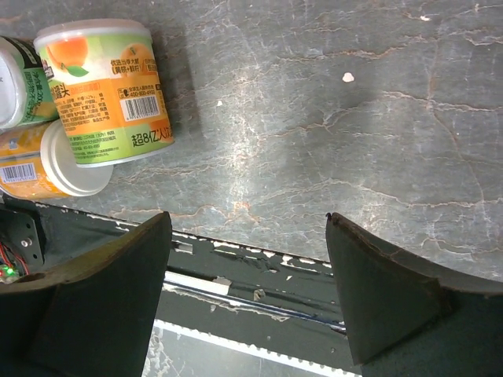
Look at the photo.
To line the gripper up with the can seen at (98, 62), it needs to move 9.1 centimetres to the left.
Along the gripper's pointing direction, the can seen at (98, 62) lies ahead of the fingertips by 9.7 centimetres.
